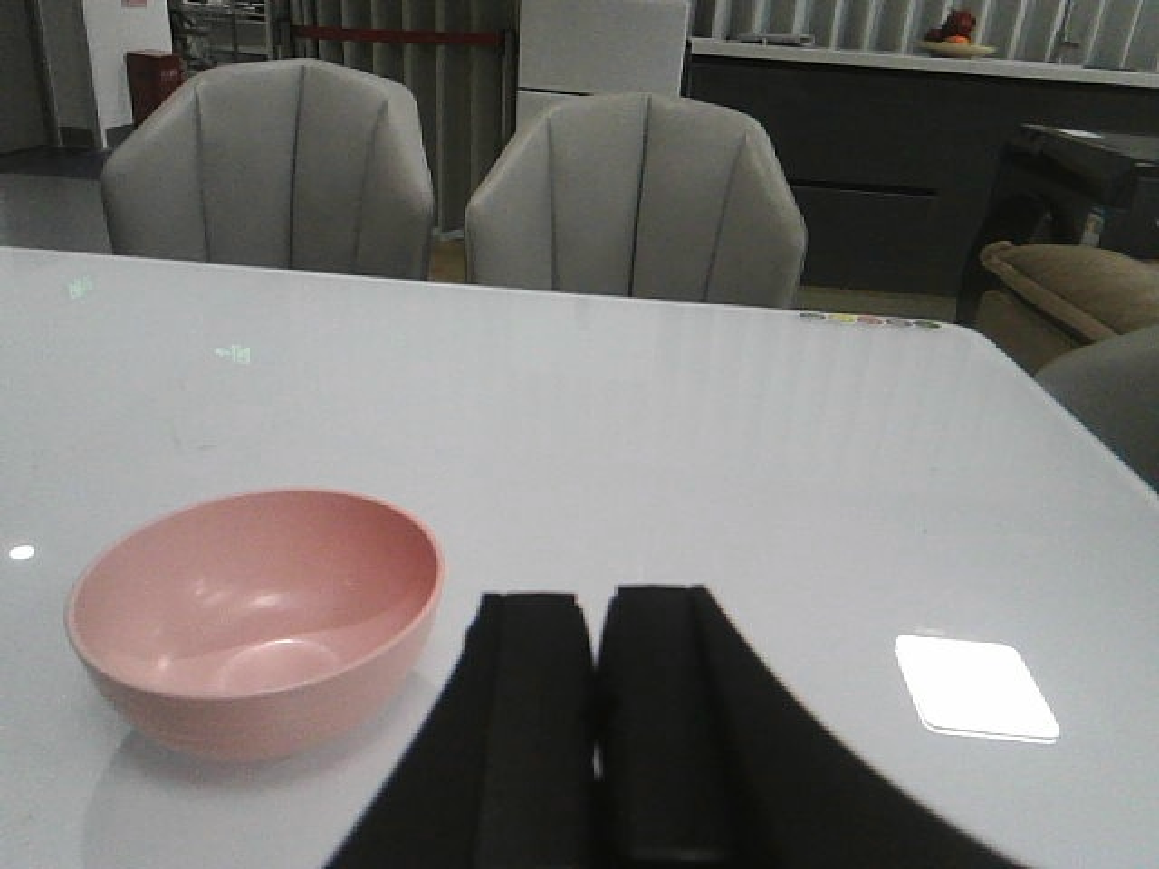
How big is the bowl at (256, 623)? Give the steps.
Physical span ≈ 12.3 cm
Edges: (93, 679), (441, 563)
Span in pixels = √((441 - 93)² + (679 - 563)²) = 367 px
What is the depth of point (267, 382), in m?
0.654
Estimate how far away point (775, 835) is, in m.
0.069
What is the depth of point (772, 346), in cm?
80.5
